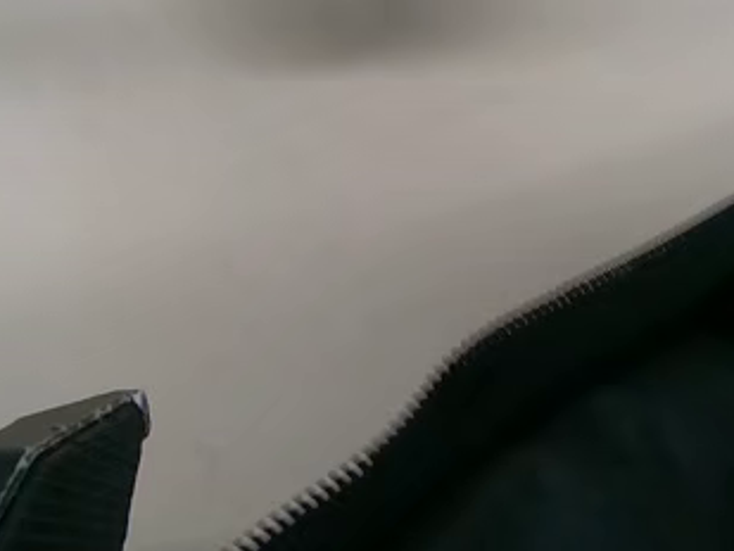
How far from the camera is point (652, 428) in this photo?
0.139 metres

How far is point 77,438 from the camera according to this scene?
82 mm

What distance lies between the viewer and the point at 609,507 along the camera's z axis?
130 mm

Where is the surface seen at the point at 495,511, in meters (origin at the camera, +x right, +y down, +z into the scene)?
(0.018, 0.033, 0.128)

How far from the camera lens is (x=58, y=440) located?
78 millimetres

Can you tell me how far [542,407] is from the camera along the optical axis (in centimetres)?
14.0

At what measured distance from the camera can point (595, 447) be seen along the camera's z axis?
136mm

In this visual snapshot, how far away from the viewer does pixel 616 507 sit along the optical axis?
0.130 metres

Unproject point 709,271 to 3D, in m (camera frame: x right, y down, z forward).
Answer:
(0.057, 0.000, 0.154)

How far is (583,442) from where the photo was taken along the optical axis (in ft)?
0.446

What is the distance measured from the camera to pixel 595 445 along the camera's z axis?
136mm

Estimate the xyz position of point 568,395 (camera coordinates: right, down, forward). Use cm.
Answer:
(3.1, 1.9, 14.2)
